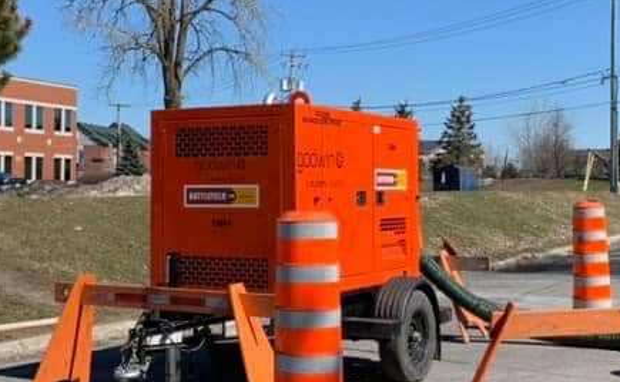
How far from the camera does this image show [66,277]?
1512 centimetres

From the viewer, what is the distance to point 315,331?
533 centimetres

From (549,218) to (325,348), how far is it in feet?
98.1

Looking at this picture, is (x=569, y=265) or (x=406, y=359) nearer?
(x=406, y=359)

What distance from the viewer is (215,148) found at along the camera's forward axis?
7.61 meters

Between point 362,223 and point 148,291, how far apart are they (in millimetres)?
1860

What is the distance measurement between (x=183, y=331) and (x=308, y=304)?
2292mm

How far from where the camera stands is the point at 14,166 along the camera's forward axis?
2880 inches

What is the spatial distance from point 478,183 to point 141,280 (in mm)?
50753

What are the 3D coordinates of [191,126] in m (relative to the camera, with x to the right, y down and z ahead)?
(-0.90, -0.50, 7.72)

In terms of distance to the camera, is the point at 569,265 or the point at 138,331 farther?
the point at 569,265

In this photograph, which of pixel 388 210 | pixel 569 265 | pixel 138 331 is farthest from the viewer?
pixel 569 265

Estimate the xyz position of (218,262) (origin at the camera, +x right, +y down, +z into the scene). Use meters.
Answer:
(-0.69, 0.54, 7.62)

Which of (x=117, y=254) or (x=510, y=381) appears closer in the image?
(x=510, y=381)

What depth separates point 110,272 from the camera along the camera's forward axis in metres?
16.1

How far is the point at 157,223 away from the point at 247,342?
175 centimetres

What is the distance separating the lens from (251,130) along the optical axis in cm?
745

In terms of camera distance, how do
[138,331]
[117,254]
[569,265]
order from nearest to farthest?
[138,331], [117,254], [569,265]

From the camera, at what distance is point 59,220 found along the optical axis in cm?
1829

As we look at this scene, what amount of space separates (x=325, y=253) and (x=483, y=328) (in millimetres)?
6271

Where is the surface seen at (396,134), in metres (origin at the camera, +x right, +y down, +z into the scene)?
(0.77, -0.50, 8.95)

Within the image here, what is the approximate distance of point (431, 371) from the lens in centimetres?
904

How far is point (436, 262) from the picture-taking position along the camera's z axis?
10830 mm
